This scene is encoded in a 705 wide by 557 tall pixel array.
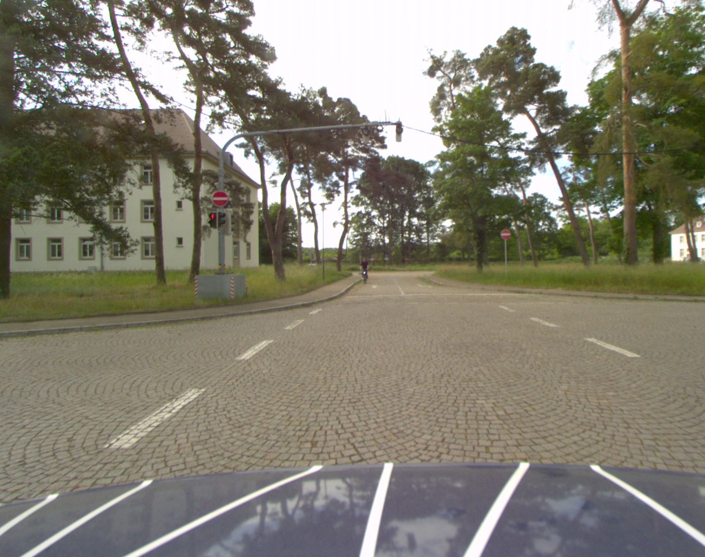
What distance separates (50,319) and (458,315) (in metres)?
11.5

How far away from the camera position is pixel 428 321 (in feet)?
35.6

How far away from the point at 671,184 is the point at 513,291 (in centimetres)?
863

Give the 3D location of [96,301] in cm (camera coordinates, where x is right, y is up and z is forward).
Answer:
(-982, -86, 1672)

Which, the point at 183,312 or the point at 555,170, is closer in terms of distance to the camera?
the point at 183,312

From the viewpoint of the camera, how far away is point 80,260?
40.8 meters

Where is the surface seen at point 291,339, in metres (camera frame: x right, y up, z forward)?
(-1.26, -1.29, 8.93)

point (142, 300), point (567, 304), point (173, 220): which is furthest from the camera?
point (173, 220)

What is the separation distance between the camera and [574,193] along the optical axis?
29.1 meters

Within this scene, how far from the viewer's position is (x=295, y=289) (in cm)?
2033

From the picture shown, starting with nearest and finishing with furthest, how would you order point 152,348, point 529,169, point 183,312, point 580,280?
1. point 152,348
2. point 183,312
3. point 580,280
4. point 529,169

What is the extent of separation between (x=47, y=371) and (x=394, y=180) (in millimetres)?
35773

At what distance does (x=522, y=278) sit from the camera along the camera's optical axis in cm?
2203

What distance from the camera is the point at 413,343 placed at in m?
8.02

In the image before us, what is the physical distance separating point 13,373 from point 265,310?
7.75 meters

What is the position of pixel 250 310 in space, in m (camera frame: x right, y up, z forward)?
(-3.40, -1.10, 14.40)

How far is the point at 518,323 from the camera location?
10.3 m

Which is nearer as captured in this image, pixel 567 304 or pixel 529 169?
pixel 567 304

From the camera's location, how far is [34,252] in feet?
135

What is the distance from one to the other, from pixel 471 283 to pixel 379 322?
16.8m

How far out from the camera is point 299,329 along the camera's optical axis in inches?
410

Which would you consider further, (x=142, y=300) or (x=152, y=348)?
(x=142, y=300)

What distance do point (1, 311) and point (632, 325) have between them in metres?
18.2
